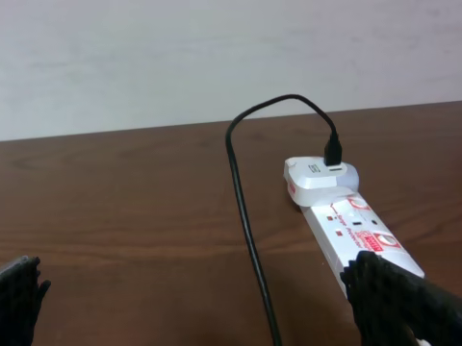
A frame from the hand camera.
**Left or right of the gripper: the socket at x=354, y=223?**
Right

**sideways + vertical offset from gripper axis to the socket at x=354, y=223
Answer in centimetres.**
Right: 16.3 centimetres and down: 10.1 centimetres

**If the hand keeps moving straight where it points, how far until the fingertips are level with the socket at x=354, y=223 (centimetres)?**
18.4 centimetres

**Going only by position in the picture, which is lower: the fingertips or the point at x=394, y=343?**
The point at x=394, y=343

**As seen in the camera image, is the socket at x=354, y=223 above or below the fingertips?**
Above

